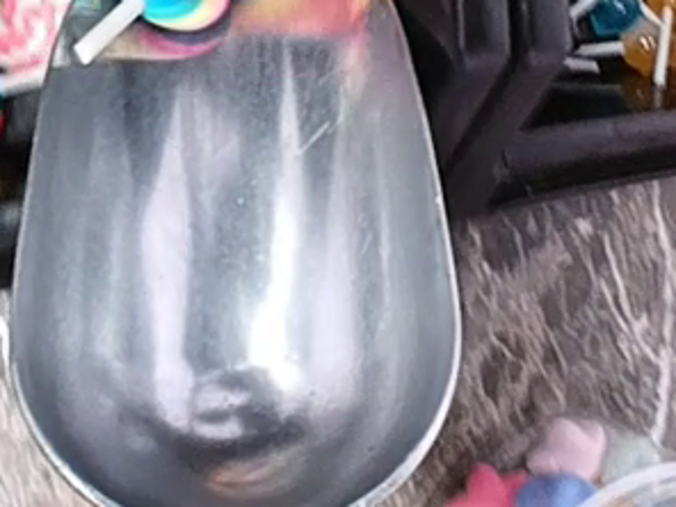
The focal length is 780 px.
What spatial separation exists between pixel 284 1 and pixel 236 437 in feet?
0.22

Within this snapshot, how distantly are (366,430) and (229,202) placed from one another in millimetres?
35

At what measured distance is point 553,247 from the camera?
0.22 meters

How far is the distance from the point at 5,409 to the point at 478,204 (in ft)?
0.40

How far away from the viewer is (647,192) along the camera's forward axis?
0.739 ft

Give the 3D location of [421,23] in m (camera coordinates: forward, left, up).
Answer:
(0.122, -0.014, 0.036)

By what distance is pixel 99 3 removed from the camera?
0.380ft

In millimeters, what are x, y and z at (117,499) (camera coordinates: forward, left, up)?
(84, 24, -28)

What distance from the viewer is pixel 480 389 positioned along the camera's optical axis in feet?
0.71

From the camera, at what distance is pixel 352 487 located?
0.09 meters

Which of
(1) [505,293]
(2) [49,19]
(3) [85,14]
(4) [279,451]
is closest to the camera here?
(4) [279,451]

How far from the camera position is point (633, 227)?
0.23 meters

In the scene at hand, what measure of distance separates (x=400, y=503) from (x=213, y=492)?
0.450 feet

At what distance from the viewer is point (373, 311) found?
0.10 metres

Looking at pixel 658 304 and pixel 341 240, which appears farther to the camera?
pixel 658 304

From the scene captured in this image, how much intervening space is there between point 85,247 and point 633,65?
16.0cm

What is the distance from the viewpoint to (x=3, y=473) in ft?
0.59

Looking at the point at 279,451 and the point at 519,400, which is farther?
the point at 519,400

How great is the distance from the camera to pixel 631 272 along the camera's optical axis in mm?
228

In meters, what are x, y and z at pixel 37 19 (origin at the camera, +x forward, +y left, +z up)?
(0.150, 0.063, 0.049)

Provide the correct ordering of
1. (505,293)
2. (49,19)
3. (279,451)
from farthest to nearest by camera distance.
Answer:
1. (505,293)
2. (49,19)
3. (279,451)

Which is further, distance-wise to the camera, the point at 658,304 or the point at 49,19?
the point at 658,304
